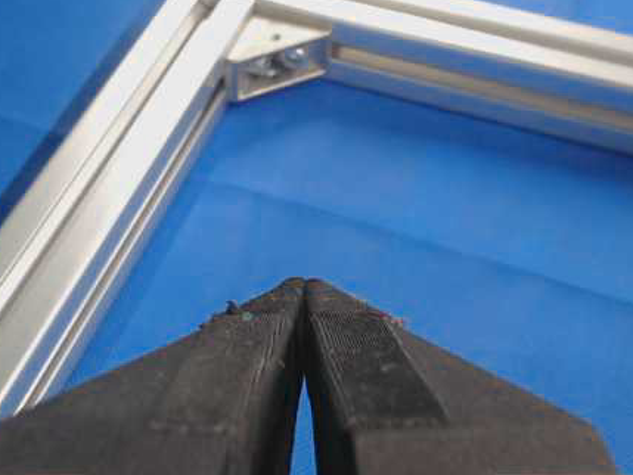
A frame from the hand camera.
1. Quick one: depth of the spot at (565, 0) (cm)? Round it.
~40 centimetres
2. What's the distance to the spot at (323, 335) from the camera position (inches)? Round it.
~5 inches
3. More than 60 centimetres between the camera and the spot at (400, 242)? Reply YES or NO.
NO
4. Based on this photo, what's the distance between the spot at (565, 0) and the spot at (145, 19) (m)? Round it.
~0.18 metres
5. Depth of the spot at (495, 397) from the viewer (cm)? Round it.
~9 centimetres
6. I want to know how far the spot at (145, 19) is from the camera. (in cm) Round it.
~37 centimetres
